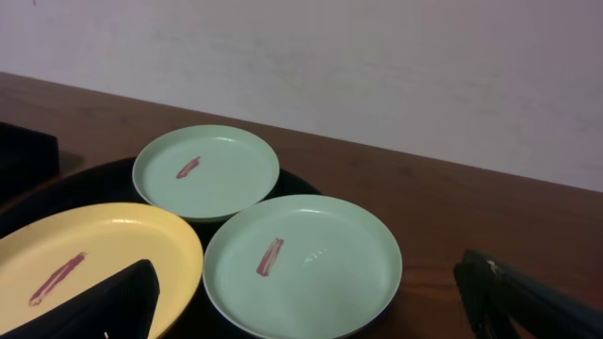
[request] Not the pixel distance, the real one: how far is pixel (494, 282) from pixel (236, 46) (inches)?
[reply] 23.3 in
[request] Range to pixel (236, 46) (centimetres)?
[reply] 57.9 cm
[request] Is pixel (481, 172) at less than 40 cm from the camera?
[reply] No
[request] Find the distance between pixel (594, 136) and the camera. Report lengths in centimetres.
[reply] 52.8 cm
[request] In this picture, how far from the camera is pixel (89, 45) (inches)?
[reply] 25.1 in
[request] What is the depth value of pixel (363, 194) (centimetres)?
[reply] 45.7 cm
